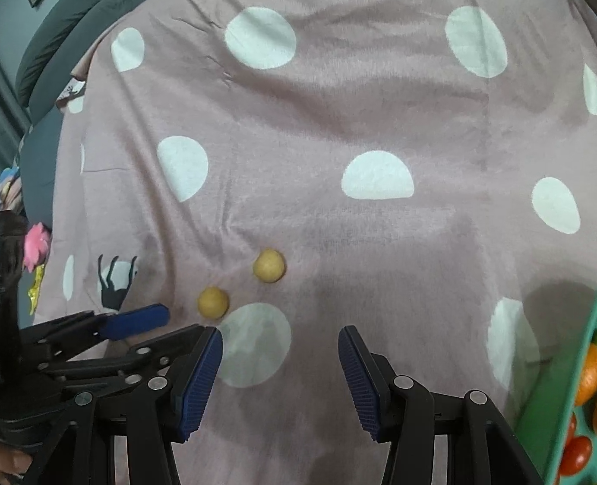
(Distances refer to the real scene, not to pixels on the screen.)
Straight-line distance, the spot at (415, 365) to the spot at (491, 342): 49 millimetres.
The spot at (379, 198) has a depth from the camera of 225 millimetres.
The distance between the lens and the spot at (112, 335) is 149 millimetres.
The spot at (491, 342) appears at a camera distance of 109 millimetres.
The spot at (227, 315) lies at roughly 213 millimetres from the camera.
